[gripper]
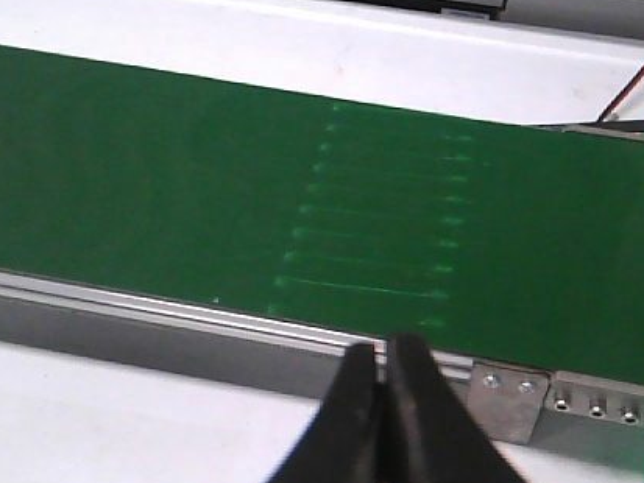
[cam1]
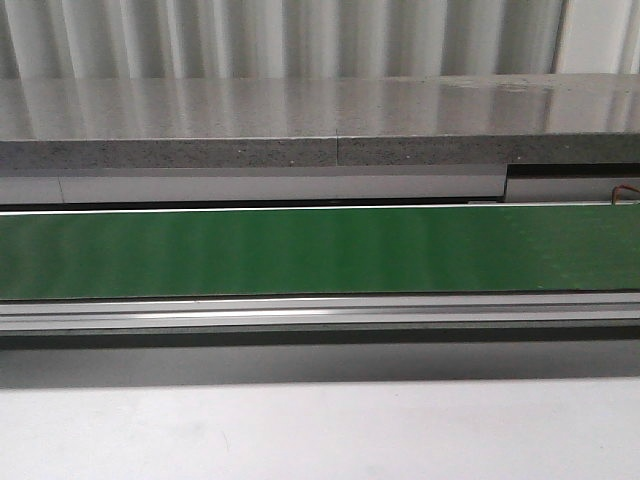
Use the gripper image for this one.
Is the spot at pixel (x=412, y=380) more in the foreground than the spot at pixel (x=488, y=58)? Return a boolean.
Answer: True
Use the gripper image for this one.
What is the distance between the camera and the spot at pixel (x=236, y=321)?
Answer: 35.1 centimeters.
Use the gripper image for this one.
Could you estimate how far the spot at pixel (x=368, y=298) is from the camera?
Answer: 35.1 centimeters.
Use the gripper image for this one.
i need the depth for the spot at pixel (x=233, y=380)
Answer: 40.0 centimeters.
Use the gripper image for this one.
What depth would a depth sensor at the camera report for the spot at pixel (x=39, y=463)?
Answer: 38.1 centimeters.
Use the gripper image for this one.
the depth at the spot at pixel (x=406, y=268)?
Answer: 36.0 centimeters.
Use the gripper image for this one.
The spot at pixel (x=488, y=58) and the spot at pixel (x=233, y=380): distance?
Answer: 30.4 centimeters.
